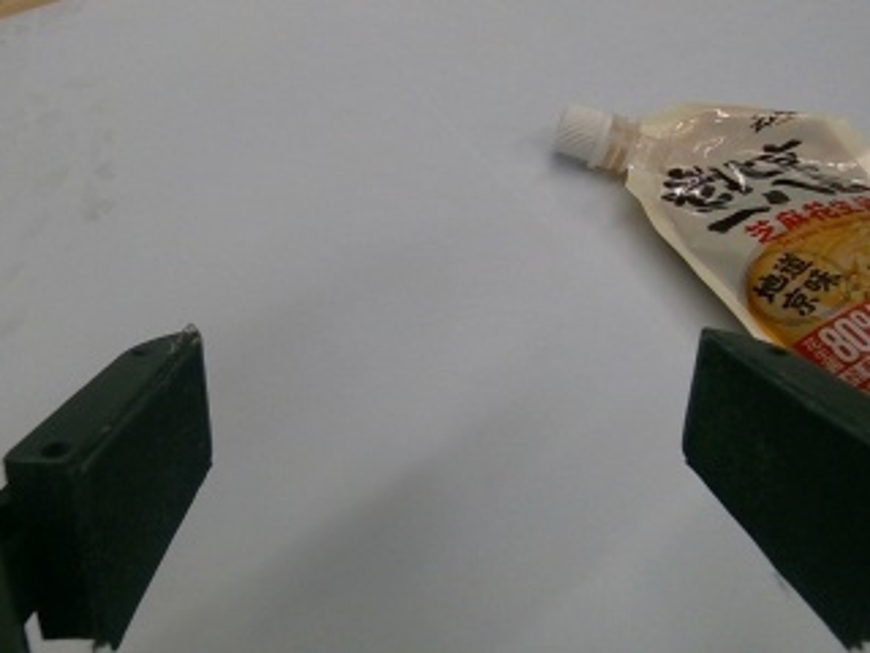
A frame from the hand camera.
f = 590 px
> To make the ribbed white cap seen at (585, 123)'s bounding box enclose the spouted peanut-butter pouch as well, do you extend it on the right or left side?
right
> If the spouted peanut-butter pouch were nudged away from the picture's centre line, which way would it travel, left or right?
right
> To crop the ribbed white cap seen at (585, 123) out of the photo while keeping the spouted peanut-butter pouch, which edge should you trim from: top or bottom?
top
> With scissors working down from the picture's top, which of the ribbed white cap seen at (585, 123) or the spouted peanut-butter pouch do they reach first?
the ribbed white cap
